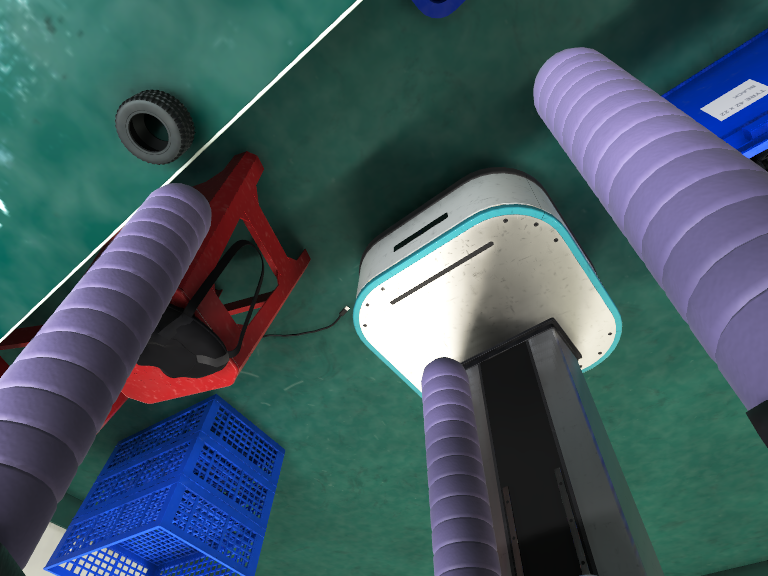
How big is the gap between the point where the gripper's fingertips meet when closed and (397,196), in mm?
1021

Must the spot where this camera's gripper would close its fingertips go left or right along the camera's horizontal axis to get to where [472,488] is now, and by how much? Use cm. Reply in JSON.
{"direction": "right", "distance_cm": 2.1}

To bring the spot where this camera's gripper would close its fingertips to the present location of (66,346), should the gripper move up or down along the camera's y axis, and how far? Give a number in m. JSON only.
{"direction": "down", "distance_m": 0.025}

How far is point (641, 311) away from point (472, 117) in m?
0.740

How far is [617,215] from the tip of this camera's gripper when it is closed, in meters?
0.079

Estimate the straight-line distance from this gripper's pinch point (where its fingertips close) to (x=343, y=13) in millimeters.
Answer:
189

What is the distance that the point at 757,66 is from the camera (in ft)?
2.793

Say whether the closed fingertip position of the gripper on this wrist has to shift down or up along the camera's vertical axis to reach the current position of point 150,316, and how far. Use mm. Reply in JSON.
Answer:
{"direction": "down", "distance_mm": 21}

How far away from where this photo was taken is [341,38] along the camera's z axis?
945 mm

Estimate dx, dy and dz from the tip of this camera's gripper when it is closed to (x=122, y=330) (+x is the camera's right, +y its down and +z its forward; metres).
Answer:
(-0.051, 0.023, -0.053)

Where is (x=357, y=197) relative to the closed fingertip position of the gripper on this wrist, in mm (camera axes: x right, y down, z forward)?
(-67, -204, 1006)

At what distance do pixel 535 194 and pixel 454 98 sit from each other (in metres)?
0.271

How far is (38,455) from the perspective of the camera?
6.6 cm

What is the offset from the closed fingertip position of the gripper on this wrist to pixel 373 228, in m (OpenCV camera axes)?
(-0.030, -0.135, 1.054)

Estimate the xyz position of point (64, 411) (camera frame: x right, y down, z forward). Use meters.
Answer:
(-0.049, 0.019, 0.072)

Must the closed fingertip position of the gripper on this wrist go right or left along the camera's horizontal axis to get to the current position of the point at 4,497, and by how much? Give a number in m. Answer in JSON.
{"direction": "left", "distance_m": 0.052}

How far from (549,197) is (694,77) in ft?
1.174

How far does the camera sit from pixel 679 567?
2155mm

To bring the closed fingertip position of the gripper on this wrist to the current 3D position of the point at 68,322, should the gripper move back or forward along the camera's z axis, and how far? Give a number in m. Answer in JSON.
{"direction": "back", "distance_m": 0.058}

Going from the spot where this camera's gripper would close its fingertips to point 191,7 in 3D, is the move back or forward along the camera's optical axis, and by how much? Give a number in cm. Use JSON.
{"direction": "forward", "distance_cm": 12.6}
